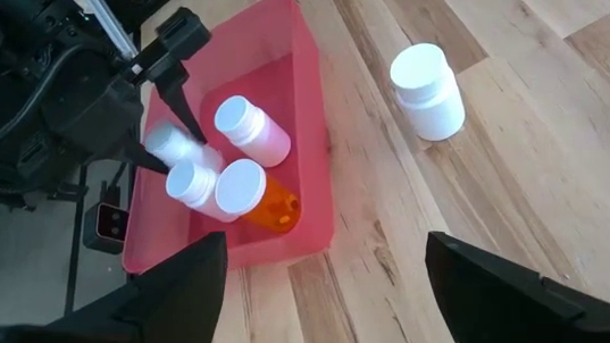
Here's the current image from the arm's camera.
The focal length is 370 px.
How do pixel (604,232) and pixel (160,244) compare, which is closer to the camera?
pixel (604,232)
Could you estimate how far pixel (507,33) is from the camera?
300 mm
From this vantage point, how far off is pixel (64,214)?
2304 mm
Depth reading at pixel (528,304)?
67 mm
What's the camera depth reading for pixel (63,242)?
2178 mm
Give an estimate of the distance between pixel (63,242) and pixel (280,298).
2389 mm
